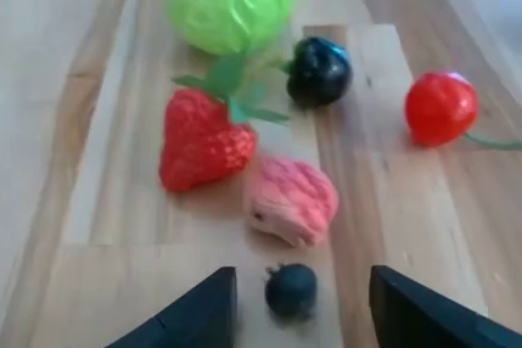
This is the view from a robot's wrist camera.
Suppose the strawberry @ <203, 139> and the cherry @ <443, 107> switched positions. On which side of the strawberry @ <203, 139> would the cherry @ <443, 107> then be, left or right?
Left

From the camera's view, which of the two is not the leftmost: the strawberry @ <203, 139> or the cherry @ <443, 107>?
The cherry

